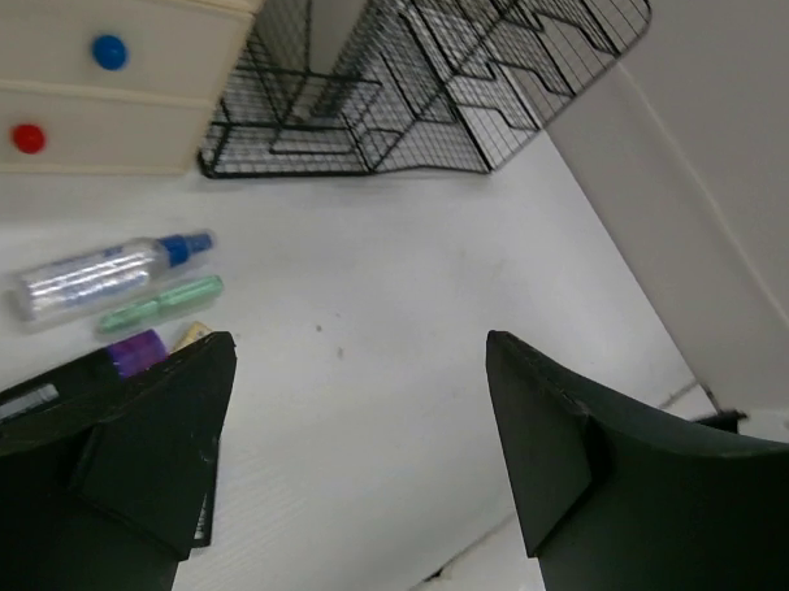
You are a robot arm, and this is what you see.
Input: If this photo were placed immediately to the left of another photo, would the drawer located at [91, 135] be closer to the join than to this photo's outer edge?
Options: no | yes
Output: no
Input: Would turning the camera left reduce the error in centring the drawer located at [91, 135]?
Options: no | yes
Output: yes
